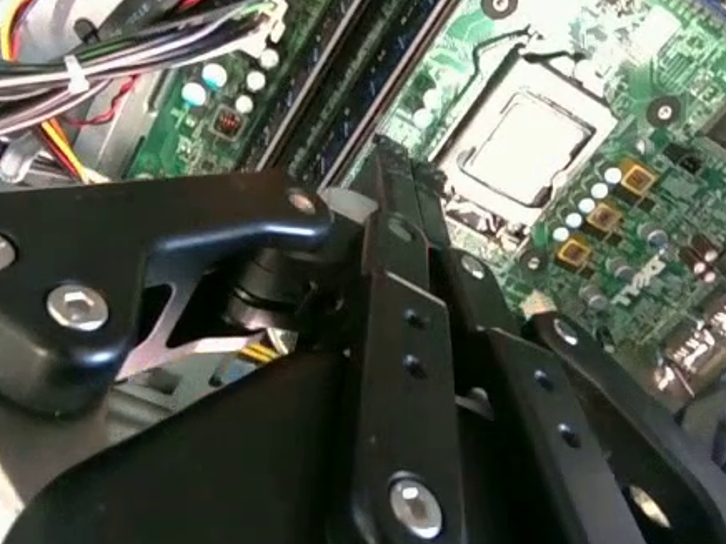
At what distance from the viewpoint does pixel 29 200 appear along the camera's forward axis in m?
0.081

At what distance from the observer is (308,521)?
0.216 ft

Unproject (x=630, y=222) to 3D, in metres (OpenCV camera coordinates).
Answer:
(0.105, -0.020, 0.261)

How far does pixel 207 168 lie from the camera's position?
9.30 inches

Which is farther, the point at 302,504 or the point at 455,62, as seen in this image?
the point at 455,62

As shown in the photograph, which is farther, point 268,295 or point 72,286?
point 268,295

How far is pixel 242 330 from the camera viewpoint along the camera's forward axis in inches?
4.33

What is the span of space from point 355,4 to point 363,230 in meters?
0.099

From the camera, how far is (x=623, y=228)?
0.262 m

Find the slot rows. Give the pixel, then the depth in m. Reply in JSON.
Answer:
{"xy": [380, 44], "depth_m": 0.203}

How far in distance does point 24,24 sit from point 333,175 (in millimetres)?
119

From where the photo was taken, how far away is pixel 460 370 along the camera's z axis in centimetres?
10.6

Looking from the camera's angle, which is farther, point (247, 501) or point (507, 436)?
point (507, 436)

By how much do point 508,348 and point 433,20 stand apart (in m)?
0.134

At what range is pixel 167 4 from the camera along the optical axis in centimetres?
15.1

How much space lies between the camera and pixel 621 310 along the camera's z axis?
28.7 cm

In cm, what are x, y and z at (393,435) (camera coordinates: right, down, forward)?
(0.3, 1.7, 7.1)

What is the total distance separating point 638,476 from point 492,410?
0.028 metres
